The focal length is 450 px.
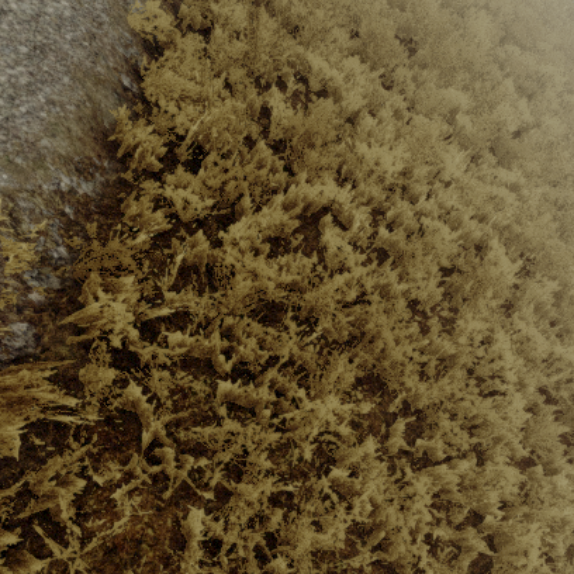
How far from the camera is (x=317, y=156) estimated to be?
5.12m

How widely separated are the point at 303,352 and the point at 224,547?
1.70 meters

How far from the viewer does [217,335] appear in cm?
368

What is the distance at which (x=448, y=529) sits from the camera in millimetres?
3834

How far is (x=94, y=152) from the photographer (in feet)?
14.0

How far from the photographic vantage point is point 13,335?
334 cm

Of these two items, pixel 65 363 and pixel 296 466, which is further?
pixel 296 466

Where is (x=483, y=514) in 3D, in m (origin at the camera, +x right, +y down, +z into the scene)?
(1.96, 2.26, 4.09)

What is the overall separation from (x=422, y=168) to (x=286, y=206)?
208 cm

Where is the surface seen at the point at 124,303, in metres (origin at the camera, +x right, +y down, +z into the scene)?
(-1.23, 0.14, 3.70)

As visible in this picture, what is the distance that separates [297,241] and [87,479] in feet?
9.42

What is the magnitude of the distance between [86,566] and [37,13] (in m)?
4.49

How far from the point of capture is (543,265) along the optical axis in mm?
5957

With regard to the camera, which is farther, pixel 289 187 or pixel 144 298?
pixel 289 187

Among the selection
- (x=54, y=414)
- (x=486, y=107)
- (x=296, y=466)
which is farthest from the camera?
(x=486, y=107)

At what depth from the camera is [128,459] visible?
11.2 ft

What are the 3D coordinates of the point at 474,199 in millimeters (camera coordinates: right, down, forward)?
(2628, -1212, 6088)

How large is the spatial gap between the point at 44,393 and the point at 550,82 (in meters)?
10.2

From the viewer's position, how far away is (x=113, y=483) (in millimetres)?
3299

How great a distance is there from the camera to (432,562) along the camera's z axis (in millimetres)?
3486

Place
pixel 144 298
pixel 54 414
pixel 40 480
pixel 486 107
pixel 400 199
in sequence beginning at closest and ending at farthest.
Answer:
pixel 40 480, pixel 54 414, pixel 144 298, pixel 400 199, pixel 486 107

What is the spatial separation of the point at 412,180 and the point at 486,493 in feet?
12.7

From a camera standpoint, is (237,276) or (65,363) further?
(237,276)
